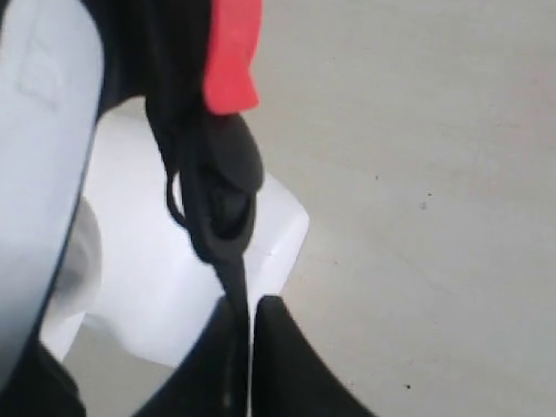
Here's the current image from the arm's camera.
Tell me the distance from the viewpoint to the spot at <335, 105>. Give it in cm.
Around 36.7 cm.
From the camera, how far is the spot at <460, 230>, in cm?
Around 33.2 cm.
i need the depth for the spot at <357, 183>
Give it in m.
Around 0.354 m.
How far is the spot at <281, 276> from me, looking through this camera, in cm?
Around 35.1 cm.
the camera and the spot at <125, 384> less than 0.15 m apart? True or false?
False.
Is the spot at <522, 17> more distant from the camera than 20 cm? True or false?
True.
